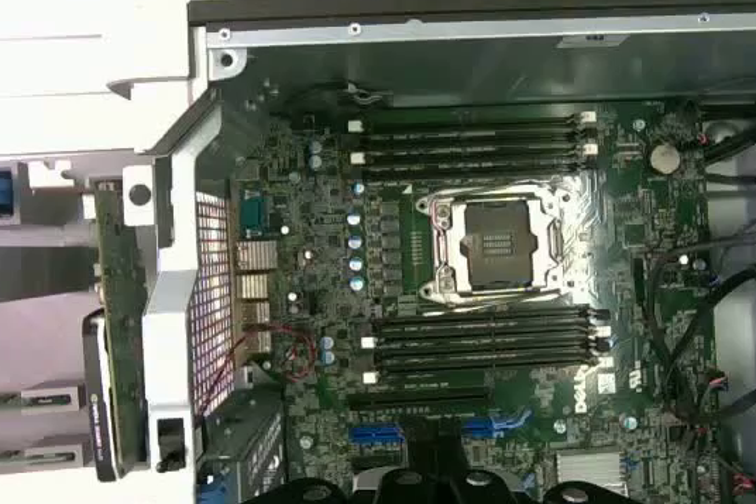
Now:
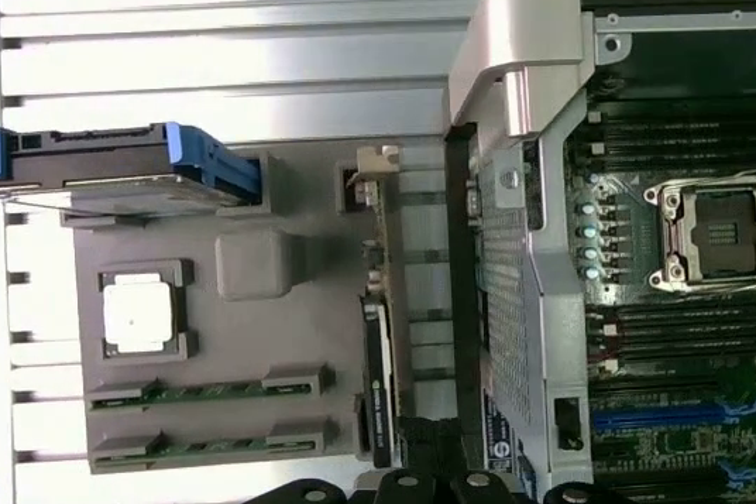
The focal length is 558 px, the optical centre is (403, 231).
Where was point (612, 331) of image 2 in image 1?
[370, 343]
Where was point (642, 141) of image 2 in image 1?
[414, 150]
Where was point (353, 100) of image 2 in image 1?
hidden
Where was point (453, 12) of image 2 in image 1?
hidden
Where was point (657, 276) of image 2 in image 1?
[429, 287]
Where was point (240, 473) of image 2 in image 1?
[15, 484]
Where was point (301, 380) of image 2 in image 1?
[61, 391]
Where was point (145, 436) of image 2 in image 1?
out of view
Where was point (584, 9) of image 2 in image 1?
[194, 24]
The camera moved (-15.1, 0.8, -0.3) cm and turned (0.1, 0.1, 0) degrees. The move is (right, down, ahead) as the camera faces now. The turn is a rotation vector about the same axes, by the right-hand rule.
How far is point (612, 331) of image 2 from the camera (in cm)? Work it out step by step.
In image 1: (370, 343)
Lens distortion: small
Corrected for the turn = (370, 343) rotated by (-0.1, -0.1, 0) degrees = (369, 344)
Shift in x = 369 - 612 = -243 px
Pixels from centre = 369 - 403 = -34 px
Depth = (focal length · move right - pixels from centre · move ahead) / shift = (558 · (-15.1) - (-34) · (-0.3)) / (-243) = (-8425.8 - 10.2) / (-243) = -8436 / (-243) = 34.7 cm
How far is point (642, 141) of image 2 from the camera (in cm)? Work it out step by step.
In image 1: (414, 150)
Lens distortion: small
Corrected for the turn = (414, 150) rotated by (-0.1, -0.1, 0) degrees = (413, 151)
Shift in x = 413 - 642 = -229 px
Pixels from centre = 413 - 403 = 10 px
Depth = (focal length · move right - pixels from centre · move ahead) / shift = (558 · (-15.1) - 10 · (-0.3)) / (-229) = (-8425.8 - (-3)) / (-229) = -8422.8 / (-229) = 36.8 cm
